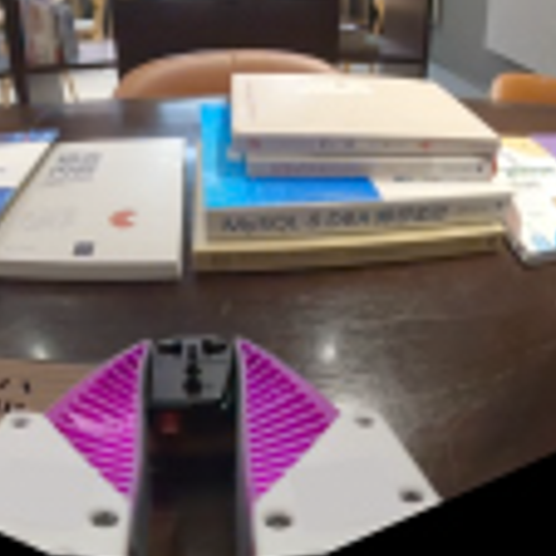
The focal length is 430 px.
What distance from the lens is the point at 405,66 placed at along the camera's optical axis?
1.609m

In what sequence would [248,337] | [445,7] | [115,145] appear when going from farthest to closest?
[445,7]
[115,145]
[248,337]

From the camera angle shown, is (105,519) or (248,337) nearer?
(105,519)

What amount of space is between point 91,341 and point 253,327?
0.361 feet

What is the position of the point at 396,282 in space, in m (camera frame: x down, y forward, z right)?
(0.007, 0.336, 0.094)

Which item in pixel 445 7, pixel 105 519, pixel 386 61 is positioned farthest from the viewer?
pixel 445 7

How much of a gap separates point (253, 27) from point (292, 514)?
148.2 centimetres

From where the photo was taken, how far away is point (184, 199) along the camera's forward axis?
392 mm

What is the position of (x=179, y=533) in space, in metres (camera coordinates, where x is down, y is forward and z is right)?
(0.131, 0.182, -0.039)

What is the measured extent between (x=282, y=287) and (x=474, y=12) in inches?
163.06

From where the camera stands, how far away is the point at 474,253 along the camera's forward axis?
1.200 ft

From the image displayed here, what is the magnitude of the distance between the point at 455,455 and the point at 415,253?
0.591 feet

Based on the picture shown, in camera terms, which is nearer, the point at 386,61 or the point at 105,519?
the point at 105,519

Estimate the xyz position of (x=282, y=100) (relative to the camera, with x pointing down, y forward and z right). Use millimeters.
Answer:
(-162, 376, 8)

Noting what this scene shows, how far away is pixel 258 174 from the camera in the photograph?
338 mm

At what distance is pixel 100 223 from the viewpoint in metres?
0.343

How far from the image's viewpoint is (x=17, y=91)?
132.5cm

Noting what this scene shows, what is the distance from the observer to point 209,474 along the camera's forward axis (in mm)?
211

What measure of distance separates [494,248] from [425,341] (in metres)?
0.143

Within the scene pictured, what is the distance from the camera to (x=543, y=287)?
331mm

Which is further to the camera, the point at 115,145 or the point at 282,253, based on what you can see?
the point at 115,145

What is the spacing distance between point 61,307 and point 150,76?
52.0cm

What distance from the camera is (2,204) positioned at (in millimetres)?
332
